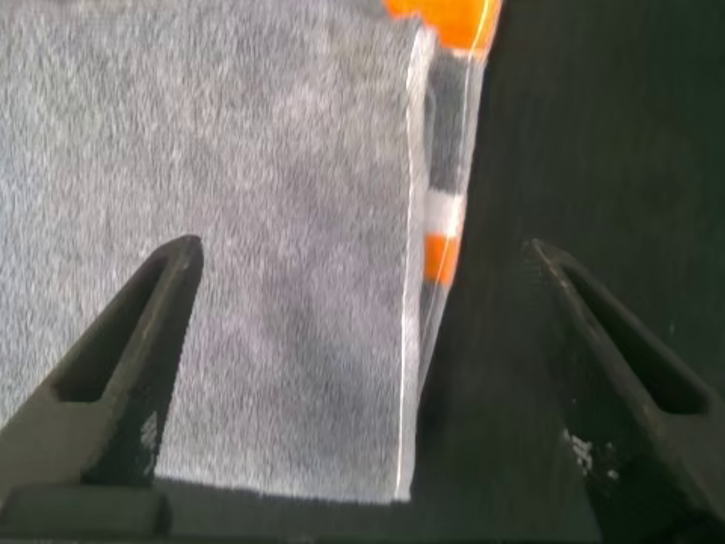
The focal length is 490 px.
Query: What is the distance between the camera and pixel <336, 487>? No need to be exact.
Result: 18 cm
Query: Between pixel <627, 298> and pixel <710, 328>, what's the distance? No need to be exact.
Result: 3 cm
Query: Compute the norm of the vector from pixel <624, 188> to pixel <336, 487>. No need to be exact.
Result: 15 cm
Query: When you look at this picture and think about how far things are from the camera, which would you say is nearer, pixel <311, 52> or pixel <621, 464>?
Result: Pixel <621, 464>
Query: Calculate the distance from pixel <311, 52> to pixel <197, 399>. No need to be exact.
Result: 13 cm
